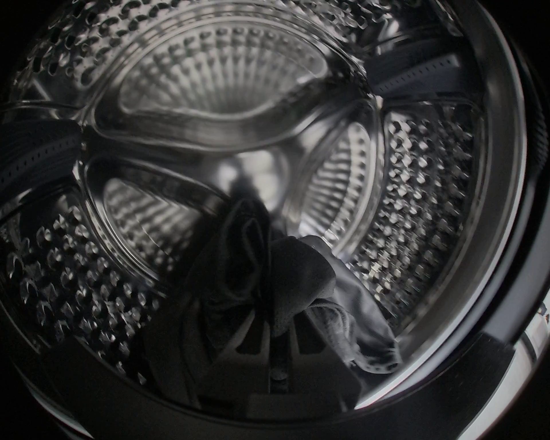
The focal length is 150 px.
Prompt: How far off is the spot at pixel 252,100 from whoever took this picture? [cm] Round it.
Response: Approx. 14 cm

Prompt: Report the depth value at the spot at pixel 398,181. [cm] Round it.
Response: Approx. 22 cm

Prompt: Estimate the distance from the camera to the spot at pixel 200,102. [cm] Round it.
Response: Approx. 13 cm

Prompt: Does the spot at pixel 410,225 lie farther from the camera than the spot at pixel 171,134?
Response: Yep

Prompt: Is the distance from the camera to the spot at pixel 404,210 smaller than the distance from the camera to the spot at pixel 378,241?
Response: Yep

